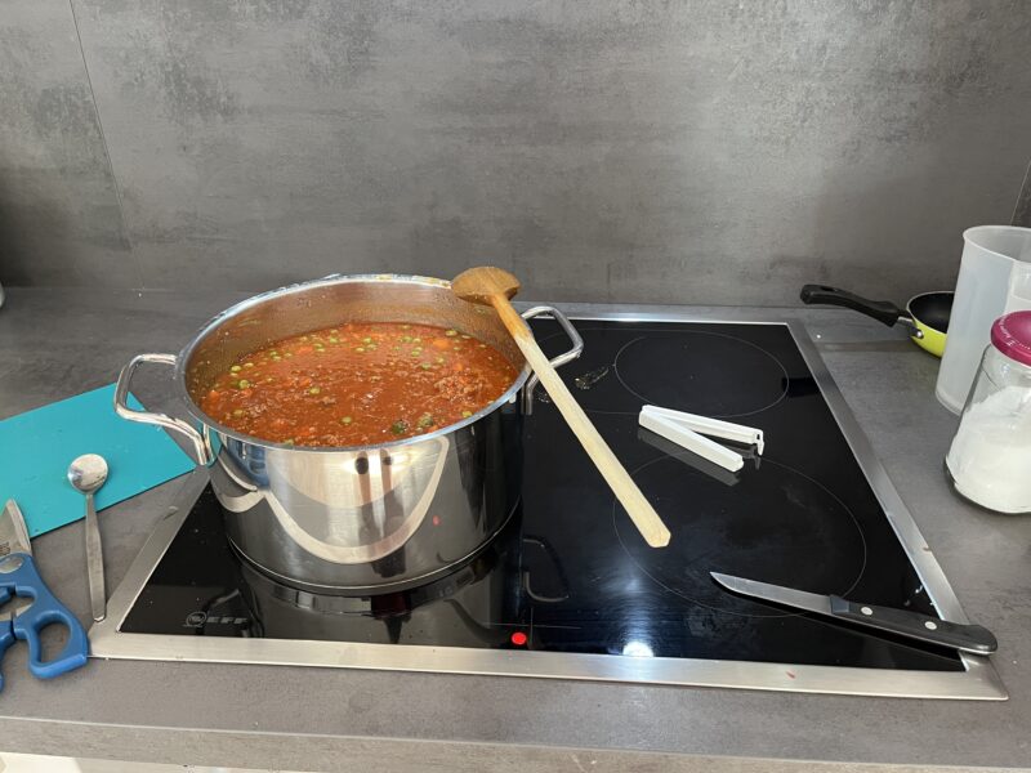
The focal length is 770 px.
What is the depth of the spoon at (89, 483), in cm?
60.4
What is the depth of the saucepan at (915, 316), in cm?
85.8
